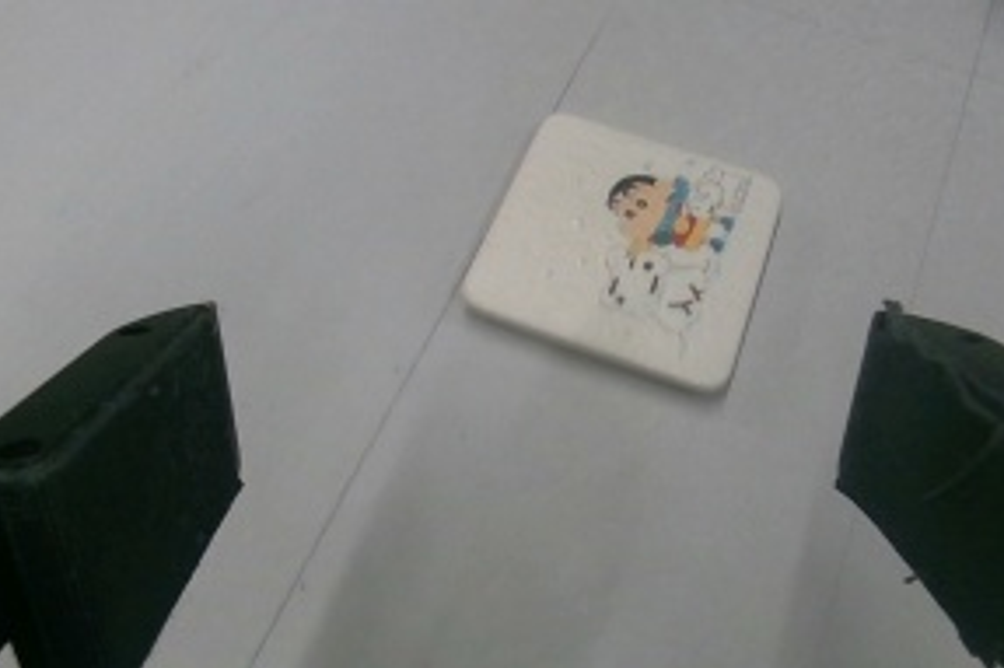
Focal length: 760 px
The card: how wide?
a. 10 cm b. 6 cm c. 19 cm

b.

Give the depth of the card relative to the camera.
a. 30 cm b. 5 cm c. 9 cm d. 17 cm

d.

